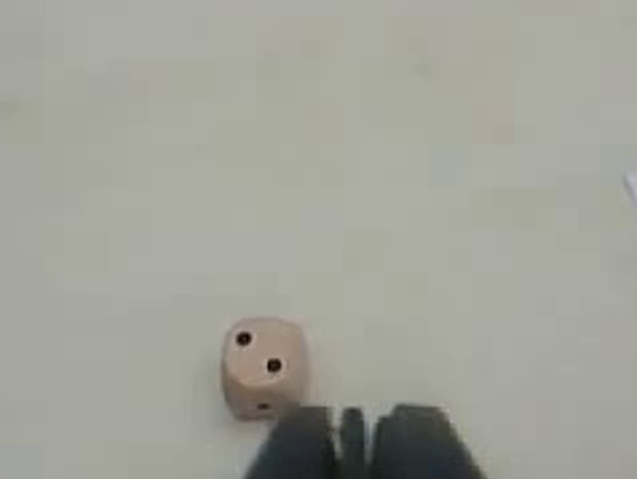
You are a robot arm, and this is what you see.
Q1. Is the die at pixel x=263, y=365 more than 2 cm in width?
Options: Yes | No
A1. Yes

